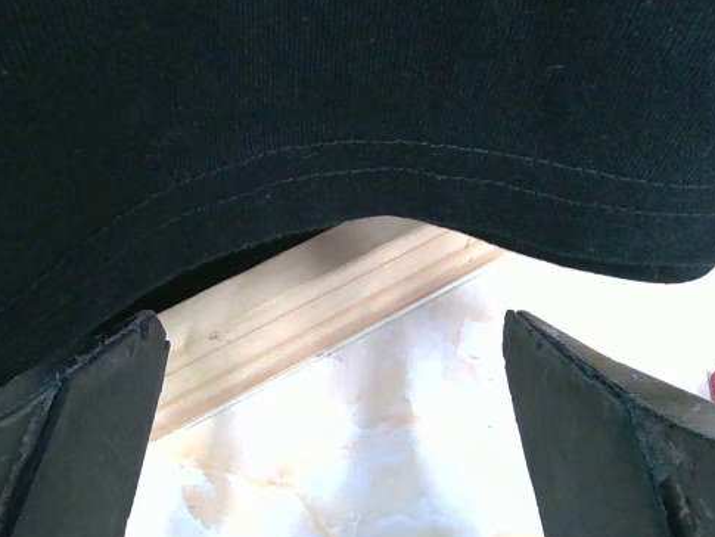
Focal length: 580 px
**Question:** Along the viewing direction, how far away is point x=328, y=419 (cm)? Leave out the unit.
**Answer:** 21.7

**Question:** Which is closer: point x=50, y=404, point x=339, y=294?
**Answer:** point x=50, y=404

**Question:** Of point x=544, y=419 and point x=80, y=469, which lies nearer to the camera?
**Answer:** point x=80, y=469

